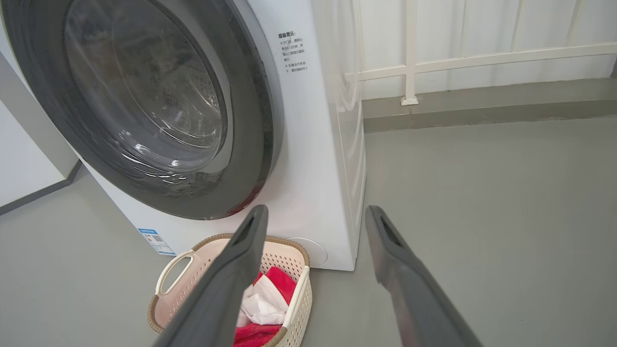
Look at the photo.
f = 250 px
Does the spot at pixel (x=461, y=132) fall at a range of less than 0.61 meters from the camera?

no

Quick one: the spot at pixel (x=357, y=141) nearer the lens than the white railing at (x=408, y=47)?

yes

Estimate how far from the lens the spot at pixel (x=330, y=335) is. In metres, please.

0.496

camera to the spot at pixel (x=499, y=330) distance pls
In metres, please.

0.442

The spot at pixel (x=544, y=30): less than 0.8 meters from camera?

no

